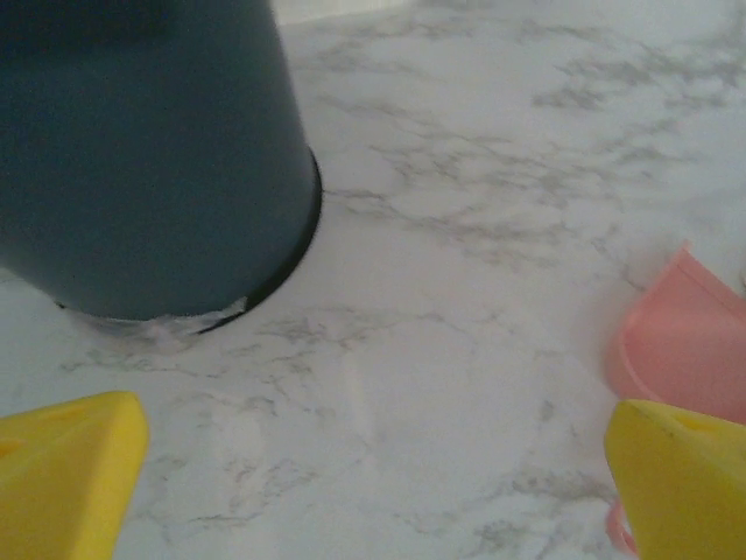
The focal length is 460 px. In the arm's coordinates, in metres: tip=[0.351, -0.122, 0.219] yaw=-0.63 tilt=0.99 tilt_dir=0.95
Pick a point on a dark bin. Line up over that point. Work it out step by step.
Dark bin: at (141, 153)
Where the gripper would land: (383, 479)
Error right in the image: about -0.095 m
Error up in the image: about 0.109 m
Image right, in the arm's axes = (cos(yaw), sin(yaw)) = (cos(-0.63), sin(-0.63)) = (0.808, -0.589)
Image up, in the arm's axes = (-sin(yaw), cos(yaw)) = (0.589, 0.808)
Move = error right * image right + error up * image up = -0.095 * (0.808, -0.589) + 0.109 * (0.589, 0.808) = (-0.013, 0.144) m
Target = tip + move = (0.351, -0.122) + (-0.013, 0.144) = (0.338, 0.022) m
Length of the move = sqrt((-0.013)^2 + 0.144^2) = 0.145 m
Lined up before the move (within 0.02 m)? 0.145 >= 0.02, so no
